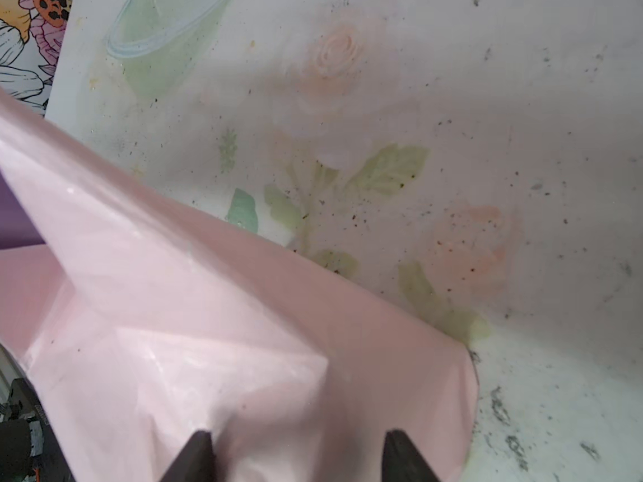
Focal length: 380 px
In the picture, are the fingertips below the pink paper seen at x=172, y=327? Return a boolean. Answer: True.
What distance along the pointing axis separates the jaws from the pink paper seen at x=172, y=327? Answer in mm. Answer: 17mm.
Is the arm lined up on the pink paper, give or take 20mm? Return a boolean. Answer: False
